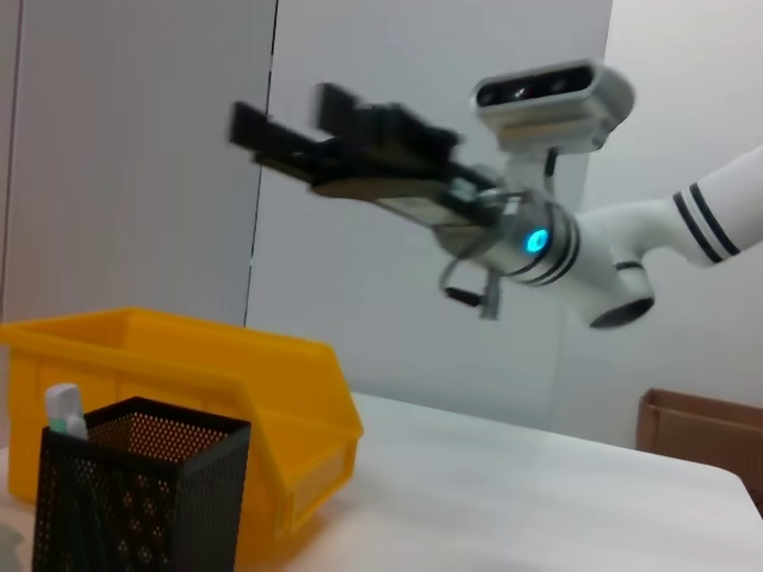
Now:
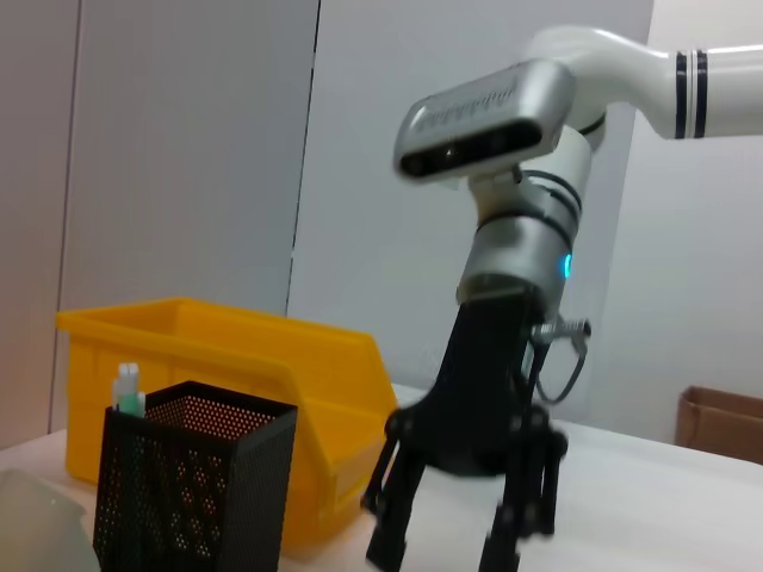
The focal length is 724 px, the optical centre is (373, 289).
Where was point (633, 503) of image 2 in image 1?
[596, 511]
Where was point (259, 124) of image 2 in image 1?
[215, 128]
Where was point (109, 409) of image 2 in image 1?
[46, 429]
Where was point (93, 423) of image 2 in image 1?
[34, 442]
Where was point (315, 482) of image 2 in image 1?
[271, 500]
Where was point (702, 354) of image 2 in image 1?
[661, 357]
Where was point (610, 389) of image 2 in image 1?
[572, 392]
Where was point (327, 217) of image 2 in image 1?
[286, 223]
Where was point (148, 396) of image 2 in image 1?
[89, 415]
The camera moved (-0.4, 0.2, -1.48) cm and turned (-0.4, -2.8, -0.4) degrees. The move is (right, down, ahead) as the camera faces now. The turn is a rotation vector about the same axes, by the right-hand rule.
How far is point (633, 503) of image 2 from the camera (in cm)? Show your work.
Same point in image 1: (596, 511)
Lens distortion: small
Without the rotation = (596, 511) rotated by (0.4, 2.8, 0.4) degrees = (633, 511)
Shift in y = 511 - 503 = 8 px, too small to triangulate
Estimated depth ≈ 61.1 cm
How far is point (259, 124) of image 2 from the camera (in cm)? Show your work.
Same point in image 1: (215, 128)
Lens distortion: small
Without the rotation = (215, 128) rotated by (0.4, 2.8, 0.4) degrees = (253, 123)
Shift in x = 253 - 259 = -6 px, too small to triangulate
Estimated depth ≈ 83.5 cm
